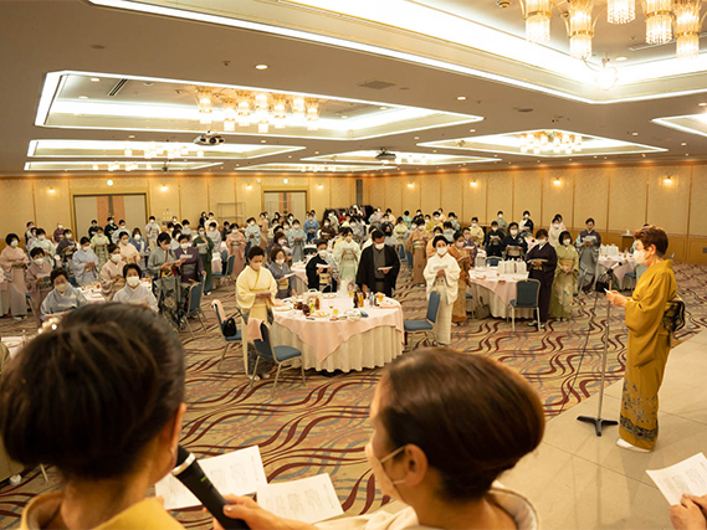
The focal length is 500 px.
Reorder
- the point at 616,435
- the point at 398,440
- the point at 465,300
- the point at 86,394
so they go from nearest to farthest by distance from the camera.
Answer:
the point at 86,394, the point at 398,440, the point at 616,435, the point at 465,300

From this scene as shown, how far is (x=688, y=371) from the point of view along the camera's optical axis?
22.1ft

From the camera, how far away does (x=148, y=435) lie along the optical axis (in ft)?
2.55

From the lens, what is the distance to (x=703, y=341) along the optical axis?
8.03m

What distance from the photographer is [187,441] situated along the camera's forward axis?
5053 mm

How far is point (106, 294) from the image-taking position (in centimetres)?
819

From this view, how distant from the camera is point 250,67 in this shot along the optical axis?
538 centimetres

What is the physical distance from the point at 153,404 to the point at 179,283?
876 cm

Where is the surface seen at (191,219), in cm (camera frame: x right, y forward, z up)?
(-760, 2365, 216)

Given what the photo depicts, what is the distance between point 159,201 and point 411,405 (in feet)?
77.8

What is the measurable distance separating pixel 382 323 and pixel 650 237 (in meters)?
3.45

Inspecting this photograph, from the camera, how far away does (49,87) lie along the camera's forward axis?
630 centimetres

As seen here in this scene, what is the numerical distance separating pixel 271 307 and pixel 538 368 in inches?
150

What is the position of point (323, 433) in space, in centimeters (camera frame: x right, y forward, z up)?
(-31, 518, -174)

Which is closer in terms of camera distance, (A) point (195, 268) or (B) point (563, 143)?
(A) point (195, 268)

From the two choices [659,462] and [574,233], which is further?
[574,233]

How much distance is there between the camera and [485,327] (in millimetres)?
9362

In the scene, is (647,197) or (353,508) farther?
(647,197)

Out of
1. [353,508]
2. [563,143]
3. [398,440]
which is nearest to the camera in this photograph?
[398,440]

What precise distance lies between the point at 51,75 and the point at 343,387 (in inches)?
196

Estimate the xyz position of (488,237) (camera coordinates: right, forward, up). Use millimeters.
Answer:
(3594, 13324, 724)

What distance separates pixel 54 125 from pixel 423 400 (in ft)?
33.3

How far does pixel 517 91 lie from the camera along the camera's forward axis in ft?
21.8
